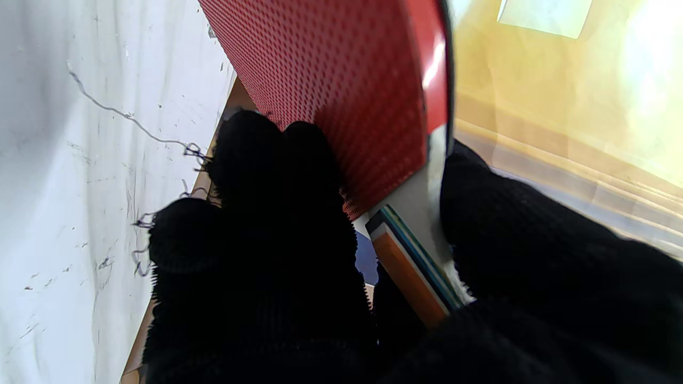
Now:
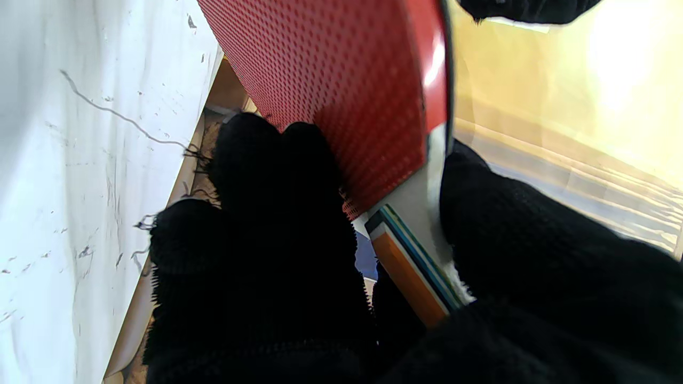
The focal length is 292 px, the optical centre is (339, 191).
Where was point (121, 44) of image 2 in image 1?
[142, 60]
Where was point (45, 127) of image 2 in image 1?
[67, 146]
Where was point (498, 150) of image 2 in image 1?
[521, 161]
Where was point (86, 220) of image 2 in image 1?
[106, 233]
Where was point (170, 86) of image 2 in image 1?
[189, 97]
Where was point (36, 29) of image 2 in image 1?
[59, 52]
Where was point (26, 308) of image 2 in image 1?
[47, 320]
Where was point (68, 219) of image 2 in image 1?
[88, 233]
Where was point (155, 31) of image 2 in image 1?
[175, 44]
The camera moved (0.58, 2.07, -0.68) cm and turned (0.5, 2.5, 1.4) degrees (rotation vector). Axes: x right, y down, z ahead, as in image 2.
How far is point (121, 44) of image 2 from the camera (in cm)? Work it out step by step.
Same point in image 1: (142, 60)
Lens distortion: small
Without the rotation = (142, 60) rotated by (-0.5, -2.5, -1.4) degrees = (120, 64)
Shift in y = 64 - 44 = 20 px
Pixels from centre = 64 - 191 = -127 px
Depth = (focal length · move down - pixels from centre · move ahead) / shift = (292 · 2.07 - (-127) · (-0.68)) / 20 = (604.44 - 86.36) / 20 = 518.08 / 20 = 25.9 cm
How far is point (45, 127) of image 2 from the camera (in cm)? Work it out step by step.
Same point in image 1: (67, 146)
Lens distortion: small
Without the rotation = (67, 146) rotated by (-0.5, -2.5, -1.4) degrees = (41, 154)
Shift in y = 154 - 127 = 27 px
Pixels from centre = 154 - 191 = -37 px
Depth = (focal length · move down - pixels from centre · move ahead) / shift = (292 · 2.07 - (-37) · (-0.68)) / 27 = (604.44 - 25.16) / 27 = 579.28 / 27 = 21.5 cm
